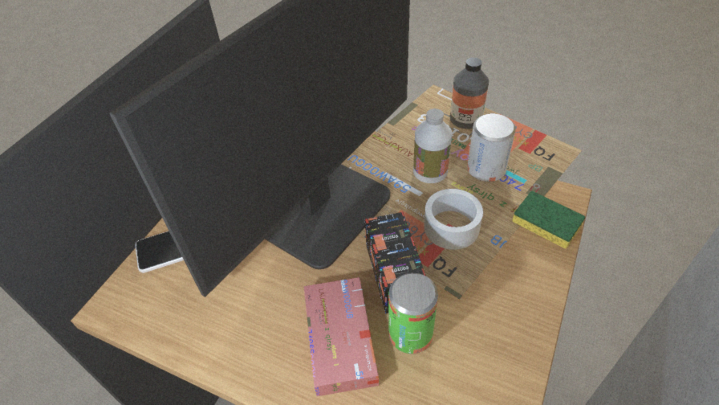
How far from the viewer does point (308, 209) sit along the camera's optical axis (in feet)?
3.086

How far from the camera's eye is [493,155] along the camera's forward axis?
945mm

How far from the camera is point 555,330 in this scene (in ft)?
2.610

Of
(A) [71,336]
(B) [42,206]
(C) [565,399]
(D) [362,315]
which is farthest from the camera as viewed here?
(C) [565,399]

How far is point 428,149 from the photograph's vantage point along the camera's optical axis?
0.943m

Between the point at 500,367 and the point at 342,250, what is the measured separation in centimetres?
31.3

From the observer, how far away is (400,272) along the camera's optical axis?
788 mm

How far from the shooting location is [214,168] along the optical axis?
66.6 centimetres

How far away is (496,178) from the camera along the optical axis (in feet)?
3.256

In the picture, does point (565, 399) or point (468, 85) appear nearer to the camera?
point (468, 85)

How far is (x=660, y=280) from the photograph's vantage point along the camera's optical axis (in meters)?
1.834

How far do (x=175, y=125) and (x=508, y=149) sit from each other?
23.42 inches

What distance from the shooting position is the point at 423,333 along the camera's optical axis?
734 mm

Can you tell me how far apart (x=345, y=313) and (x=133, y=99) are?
1.401ft

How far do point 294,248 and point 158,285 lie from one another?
233mm

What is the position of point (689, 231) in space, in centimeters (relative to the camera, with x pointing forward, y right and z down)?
(196.6, 123.0, 10.6)

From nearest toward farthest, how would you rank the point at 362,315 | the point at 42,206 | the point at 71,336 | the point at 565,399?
the point at 362,315 < the point at 42,206 < the point at 71,336 < the point at 565,399

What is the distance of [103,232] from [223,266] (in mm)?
351

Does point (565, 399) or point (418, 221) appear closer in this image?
point (418, 221)

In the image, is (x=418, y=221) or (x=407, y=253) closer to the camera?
(x=407, y=253)

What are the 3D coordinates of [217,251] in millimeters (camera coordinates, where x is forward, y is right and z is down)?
(744, -201, 68)

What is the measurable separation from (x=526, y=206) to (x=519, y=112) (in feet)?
5.412

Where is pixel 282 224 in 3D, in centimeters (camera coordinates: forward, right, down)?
(94.1, -13.8, 3.9)
